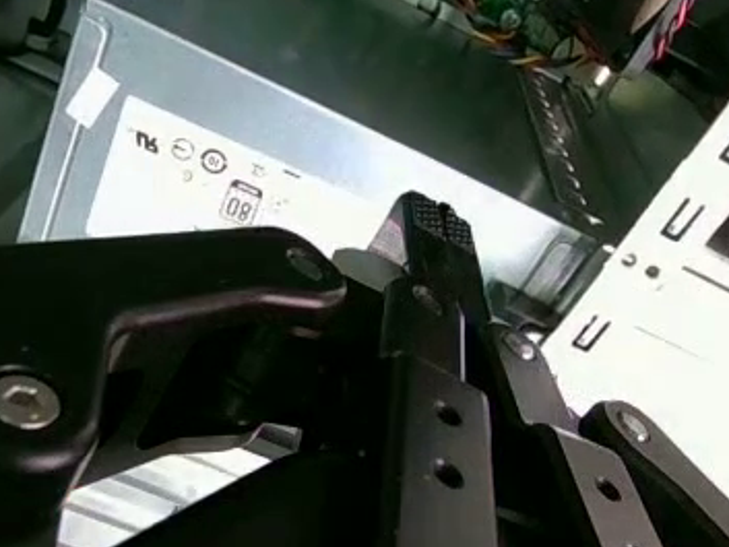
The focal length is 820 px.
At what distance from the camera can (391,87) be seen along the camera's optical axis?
0.775 ft

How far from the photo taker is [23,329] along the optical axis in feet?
0.259

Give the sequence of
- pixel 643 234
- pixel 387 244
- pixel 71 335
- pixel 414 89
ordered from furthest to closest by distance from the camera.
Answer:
1. pixel 414 89
2. pixel 643 234
3. pixel 387 244
4. pixel 71 335

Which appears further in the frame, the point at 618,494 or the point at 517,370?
the point at 517,370

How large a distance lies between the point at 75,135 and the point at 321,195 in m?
0.064

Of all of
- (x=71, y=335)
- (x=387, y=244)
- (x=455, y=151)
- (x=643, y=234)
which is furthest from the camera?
(x=455, y=151)

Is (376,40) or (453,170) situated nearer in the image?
(453,170)

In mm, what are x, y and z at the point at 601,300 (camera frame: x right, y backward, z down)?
(60, -205, 7)

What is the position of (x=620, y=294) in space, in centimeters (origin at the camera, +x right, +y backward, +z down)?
(6.5, -20.4, 0.5)

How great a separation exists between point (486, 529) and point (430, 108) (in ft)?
0.572

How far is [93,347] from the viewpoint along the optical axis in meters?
0.081

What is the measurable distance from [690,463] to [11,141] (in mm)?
276

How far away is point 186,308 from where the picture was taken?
3.73 inches

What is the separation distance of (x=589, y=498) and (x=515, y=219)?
0.129 metres

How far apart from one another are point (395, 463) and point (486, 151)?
16.0 centimetres

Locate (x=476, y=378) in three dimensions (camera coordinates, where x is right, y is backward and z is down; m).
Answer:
(0.017, -0.121, 0.016)

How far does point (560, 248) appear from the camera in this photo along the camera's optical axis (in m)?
0.215

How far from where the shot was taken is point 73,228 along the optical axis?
222mm

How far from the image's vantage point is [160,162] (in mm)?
210

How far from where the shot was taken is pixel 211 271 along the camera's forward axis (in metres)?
0.102

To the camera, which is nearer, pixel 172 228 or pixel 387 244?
pixel 387 244

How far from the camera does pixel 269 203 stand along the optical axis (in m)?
0.215

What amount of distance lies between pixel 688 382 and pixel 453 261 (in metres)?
0.334
